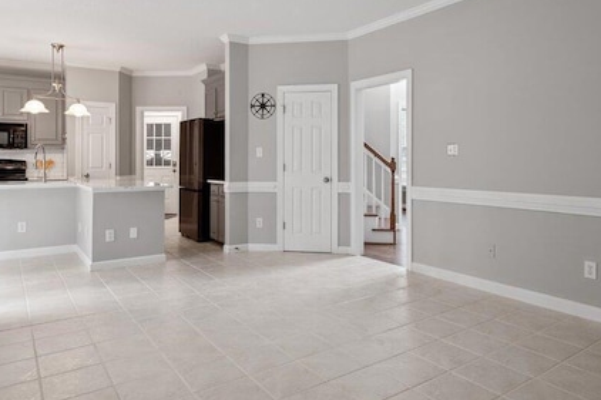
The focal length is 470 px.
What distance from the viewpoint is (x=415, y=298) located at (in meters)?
3.98

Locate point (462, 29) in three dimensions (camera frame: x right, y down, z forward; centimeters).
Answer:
(152, -160, 419)

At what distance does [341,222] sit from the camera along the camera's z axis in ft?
18.8

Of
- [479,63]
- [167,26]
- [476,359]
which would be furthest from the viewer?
[167,26]

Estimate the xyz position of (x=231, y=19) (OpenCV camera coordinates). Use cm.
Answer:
(-77, -202, 506)

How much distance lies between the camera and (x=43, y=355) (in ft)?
9.71

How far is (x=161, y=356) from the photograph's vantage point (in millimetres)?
2896

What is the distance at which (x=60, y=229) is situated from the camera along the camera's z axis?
5931 mm

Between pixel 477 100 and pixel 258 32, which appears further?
pixel 258 32

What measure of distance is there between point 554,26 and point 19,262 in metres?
5.90

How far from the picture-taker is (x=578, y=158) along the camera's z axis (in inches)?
134

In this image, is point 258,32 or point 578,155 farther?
point 258,32

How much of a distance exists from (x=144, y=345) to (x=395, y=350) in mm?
1569

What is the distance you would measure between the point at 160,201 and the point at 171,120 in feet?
12.4

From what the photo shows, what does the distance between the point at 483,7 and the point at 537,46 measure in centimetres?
68

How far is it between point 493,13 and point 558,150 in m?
1.34

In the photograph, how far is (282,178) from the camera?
19.2 feet

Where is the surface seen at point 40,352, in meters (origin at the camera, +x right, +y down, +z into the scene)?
(-1.58, 0.92, 3.00)

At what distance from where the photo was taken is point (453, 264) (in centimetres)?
447

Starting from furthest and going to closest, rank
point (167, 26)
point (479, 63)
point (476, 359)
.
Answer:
point (167, 26)
point (479, 63)
point (476, 359)

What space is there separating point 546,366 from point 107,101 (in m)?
7.21

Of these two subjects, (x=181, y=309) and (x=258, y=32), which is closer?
(x=181, y=309)

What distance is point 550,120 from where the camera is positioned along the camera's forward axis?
3564 mm
